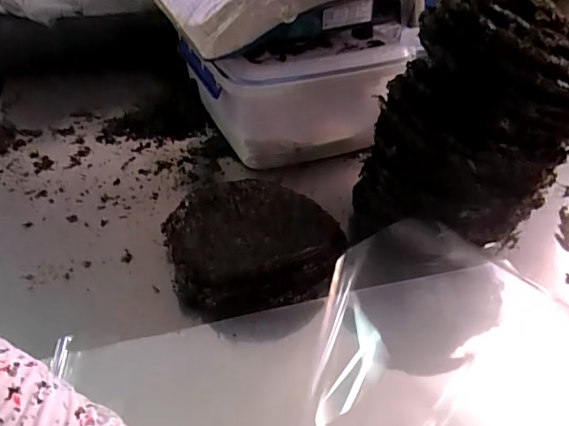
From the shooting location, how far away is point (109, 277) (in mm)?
559

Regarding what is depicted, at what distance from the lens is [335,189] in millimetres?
783

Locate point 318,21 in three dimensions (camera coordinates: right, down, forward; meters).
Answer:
(0.049, -0.282, 0.714)

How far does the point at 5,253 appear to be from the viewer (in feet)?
1.94

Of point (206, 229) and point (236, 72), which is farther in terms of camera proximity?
point (236, 72)

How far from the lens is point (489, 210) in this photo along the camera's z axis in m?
0.55

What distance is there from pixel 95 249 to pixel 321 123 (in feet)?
1.29

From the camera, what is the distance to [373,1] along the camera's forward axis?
2.353 feet

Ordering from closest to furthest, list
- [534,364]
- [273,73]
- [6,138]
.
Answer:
[534,364] < [273,73] < [6,138]

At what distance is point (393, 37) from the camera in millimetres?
792

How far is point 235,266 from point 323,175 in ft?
1.10

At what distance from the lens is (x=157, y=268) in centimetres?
57.2

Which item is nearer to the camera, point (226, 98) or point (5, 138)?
point (226, 98)

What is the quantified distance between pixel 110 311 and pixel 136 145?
40.2 centimetres

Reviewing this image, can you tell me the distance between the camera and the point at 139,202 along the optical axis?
689 mm

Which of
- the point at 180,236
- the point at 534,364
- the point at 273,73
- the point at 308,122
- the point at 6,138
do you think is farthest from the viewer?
the point at 6,138

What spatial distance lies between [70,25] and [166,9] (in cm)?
39.3

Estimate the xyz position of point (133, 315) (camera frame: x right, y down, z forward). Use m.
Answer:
(-0.171, 0.116, 0.507)

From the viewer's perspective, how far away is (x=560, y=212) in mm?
686

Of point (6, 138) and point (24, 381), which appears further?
point (6, 138)

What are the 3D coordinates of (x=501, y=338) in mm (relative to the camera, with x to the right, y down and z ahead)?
(236, 138, 515)

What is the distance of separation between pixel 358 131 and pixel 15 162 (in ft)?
1.92

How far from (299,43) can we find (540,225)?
44.8 cm
